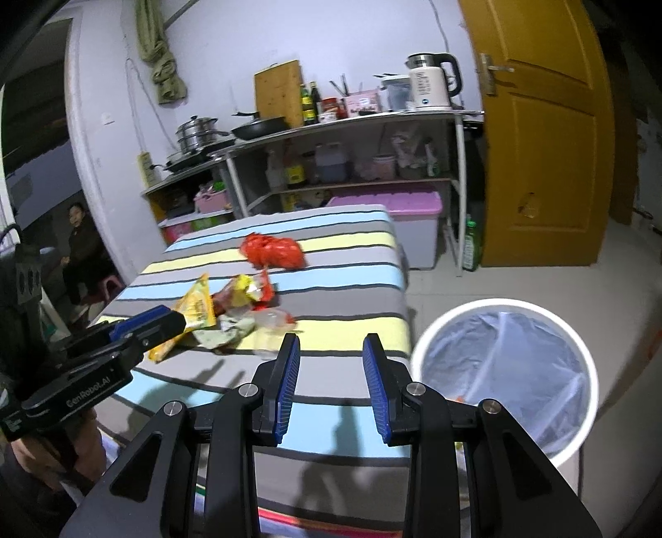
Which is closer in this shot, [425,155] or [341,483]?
[341,483]

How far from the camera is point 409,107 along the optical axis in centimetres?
89.9

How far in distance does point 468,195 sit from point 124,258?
6.357 ft

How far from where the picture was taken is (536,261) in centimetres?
97.0

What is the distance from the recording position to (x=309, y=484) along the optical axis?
0.447 feet

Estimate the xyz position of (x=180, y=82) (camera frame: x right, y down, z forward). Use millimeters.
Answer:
(-1062, -1391, 1172)

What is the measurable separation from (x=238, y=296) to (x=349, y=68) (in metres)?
1.361

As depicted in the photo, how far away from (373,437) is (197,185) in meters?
1.584

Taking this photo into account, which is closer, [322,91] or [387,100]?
[387,100]

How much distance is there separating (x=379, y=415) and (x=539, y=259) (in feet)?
4.510

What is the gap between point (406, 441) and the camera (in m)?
0.064

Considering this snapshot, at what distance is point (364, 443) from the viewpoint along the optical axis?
0.159 m

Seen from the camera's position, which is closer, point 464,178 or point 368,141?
point 464,178

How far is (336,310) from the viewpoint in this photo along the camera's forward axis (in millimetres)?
292

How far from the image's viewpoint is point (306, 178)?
134.9cm

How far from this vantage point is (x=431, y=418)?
0.205ft

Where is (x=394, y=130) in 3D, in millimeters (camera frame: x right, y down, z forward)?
(354, -793, 1174)
